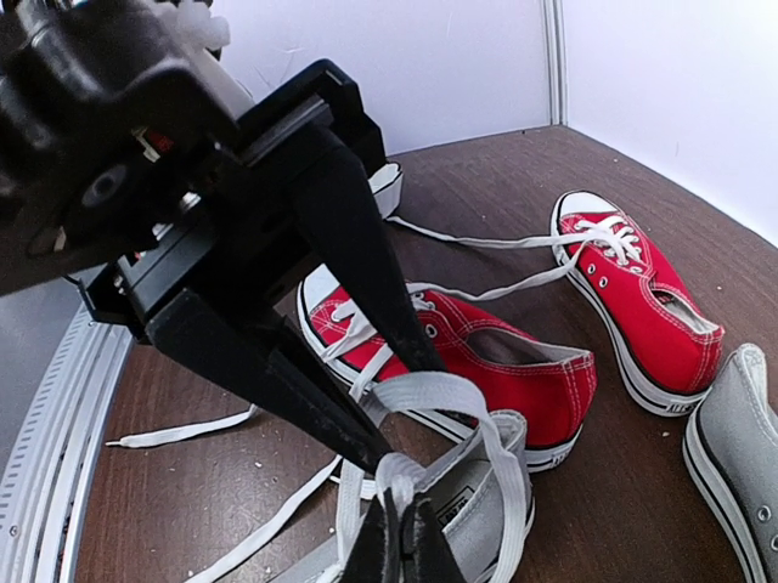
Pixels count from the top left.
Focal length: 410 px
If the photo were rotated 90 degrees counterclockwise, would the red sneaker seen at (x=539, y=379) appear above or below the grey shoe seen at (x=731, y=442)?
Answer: below
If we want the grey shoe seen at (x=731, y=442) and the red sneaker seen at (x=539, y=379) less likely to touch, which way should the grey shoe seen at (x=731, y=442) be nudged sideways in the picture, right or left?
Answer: right
